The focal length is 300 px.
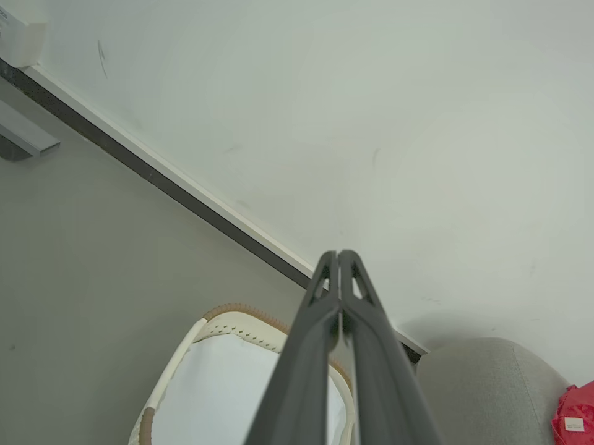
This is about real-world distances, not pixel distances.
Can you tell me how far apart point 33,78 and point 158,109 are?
236 mm

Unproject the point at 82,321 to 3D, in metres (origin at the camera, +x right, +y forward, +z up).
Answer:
(-0.311, 0.460, -0.144)

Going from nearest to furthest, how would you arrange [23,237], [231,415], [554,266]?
[231,415], [23,237], [554,266]

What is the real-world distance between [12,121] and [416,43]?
627 millimetres

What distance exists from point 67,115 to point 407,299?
2.738 feet

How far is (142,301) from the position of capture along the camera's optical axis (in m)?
0.529

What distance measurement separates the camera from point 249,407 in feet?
1.427

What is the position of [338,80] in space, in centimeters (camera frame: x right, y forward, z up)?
(6.8, 49.2, 23.0)

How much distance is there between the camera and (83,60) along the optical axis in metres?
0.573

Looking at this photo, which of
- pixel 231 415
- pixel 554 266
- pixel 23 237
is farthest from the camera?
pixel 554 266

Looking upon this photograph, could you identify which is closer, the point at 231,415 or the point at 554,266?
the point at 231,415

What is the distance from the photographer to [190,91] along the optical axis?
0.560 meters

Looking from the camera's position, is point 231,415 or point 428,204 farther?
point 428,204

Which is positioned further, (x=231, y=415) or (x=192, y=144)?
(x=192, y=144)

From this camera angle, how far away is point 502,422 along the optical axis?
45.1cm

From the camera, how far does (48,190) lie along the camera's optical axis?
0.550 meters

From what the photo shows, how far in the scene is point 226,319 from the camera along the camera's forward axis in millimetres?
457

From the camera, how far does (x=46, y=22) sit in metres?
0.548

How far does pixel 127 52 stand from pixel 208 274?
0.422 metres

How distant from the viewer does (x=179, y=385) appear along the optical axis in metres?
0.421

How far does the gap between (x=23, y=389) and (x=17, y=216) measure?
263mm

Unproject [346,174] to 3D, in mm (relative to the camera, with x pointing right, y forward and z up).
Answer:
(96, 579, 92)

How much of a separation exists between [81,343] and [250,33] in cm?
52.2
